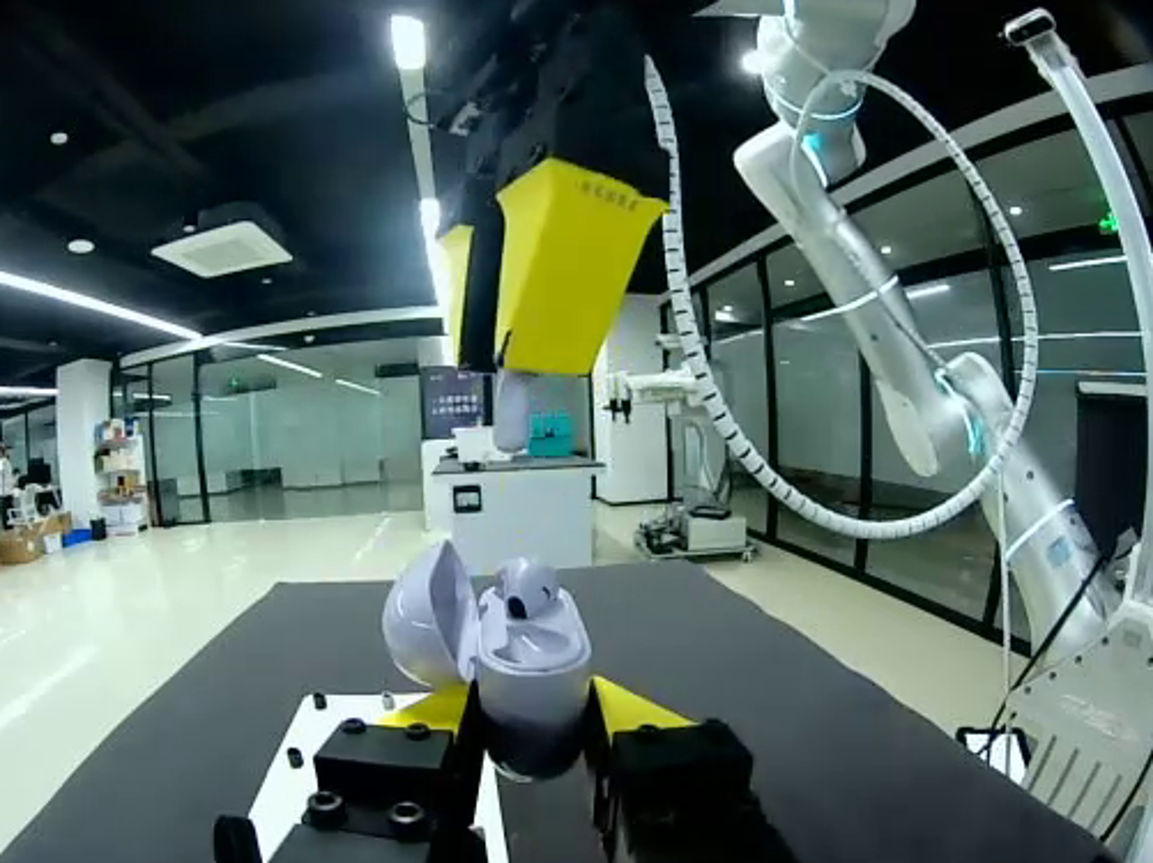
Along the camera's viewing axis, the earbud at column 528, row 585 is eleven centimetres out.
